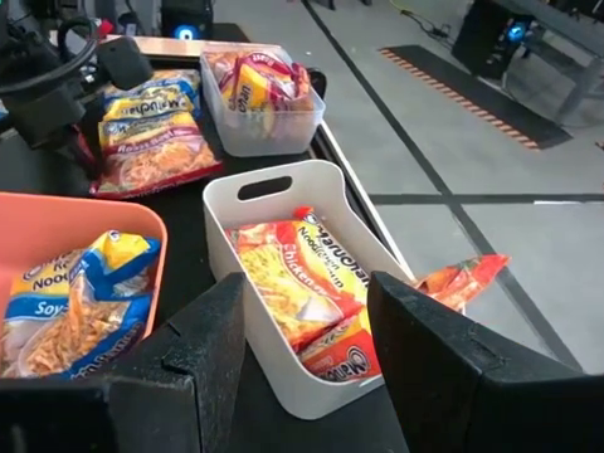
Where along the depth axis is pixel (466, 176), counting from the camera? ~213.6 centimetres
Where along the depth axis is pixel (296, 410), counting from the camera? ~28.5 centimetres
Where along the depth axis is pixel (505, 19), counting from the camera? ~293.3 centimetres
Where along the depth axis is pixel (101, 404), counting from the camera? ~3.3 centimetres
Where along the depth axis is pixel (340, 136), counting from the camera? ~219.6 centimetres
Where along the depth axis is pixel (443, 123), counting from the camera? ~251.2 centimetres
